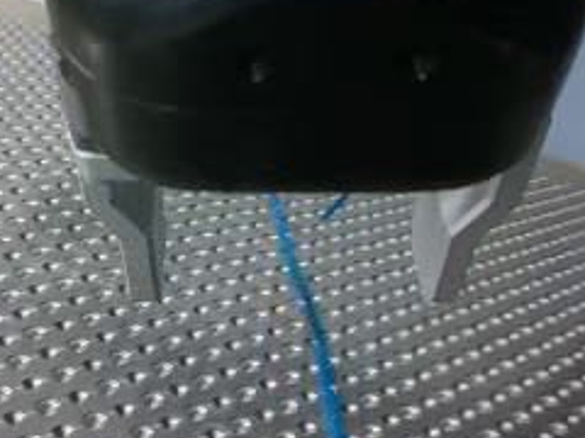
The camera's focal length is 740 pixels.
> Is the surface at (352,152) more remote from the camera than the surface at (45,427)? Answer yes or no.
no
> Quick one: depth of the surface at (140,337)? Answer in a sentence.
The camera's distance to the surface at (140,337) comes out to 35.3 centimetres.
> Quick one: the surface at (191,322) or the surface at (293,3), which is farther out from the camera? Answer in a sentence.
Between the surface at (293,3) and the surface at (191,322), the greater distance from the camera belongs to the surface at (191,322).
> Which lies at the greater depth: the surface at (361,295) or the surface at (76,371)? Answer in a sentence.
As for the surface at (361,295) and the surface at (76,371), the farther away is the surface at (361,295).
